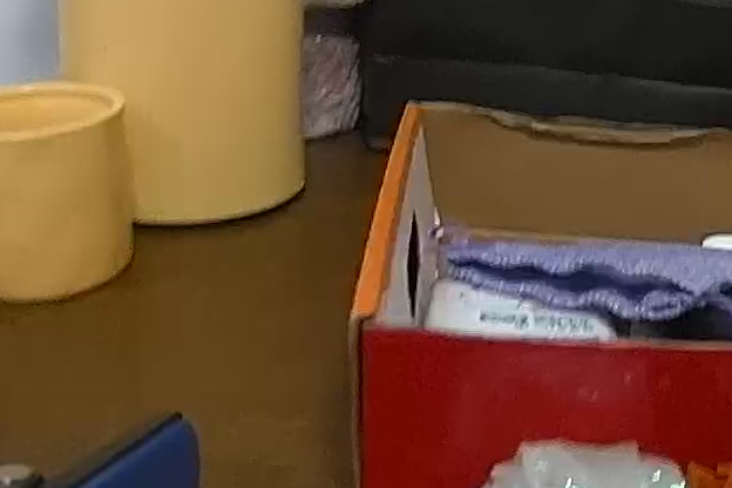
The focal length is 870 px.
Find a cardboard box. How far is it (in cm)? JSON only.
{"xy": [439, 405], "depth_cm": 21.4}
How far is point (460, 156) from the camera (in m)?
0.426
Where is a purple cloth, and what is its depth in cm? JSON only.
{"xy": [629, 278], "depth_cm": 27.8}
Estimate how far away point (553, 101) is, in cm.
57.9
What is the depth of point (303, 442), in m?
0.277
